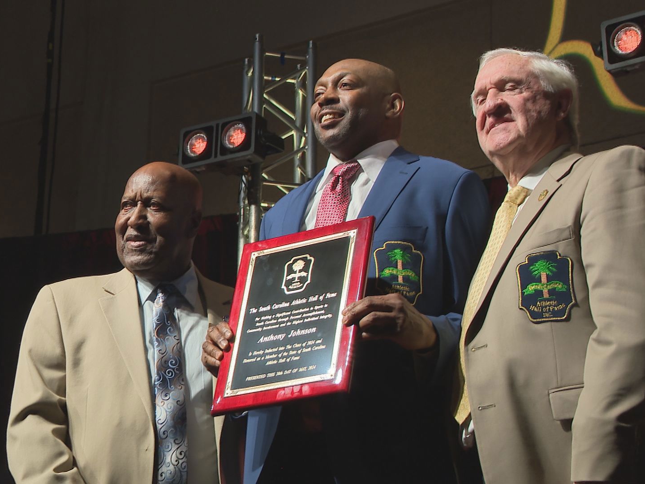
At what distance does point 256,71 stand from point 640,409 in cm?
393

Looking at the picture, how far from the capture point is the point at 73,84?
8.48 metres

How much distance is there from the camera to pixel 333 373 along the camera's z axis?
6.62ft

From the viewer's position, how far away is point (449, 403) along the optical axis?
2.24m

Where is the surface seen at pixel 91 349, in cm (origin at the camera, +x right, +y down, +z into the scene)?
(-61, 28, 266)

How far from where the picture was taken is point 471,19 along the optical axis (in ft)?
22.9

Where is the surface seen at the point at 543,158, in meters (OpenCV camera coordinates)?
(0.50, -0.19, 2.30)

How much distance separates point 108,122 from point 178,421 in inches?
238

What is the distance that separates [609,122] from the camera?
21.0ft

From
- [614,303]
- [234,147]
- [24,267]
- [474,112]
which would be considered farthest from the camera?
[24,267]

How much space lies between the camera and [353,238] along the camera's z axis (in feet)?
7.22

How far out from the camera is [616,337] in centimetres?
181

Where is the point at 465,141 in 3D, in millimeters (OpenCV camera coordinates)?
(973, -686, 6920)

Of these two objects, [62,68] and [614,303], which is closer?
[614,303]

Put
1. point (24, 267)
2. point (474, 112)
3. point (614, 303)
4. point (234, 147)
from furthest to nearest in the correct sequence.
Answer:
1. point (24, 267)
2. point (234, 147)
3. point (474, 112)
4. point (614, 303)

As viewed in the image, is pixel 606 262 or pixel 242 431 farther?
pixel 242 431

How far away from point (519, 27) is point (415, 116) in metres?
0.95

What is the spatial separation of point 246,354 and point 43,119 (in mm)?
6639

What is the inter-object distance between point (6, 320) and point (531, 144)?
18.6 feet

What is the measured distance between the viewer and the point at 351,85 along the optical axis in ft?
8.77

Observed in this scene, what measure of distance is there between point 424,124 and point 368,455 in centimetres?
517

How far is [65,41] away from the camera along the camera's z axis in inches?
336

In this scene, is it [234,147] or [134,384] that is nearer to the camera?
[134,384]
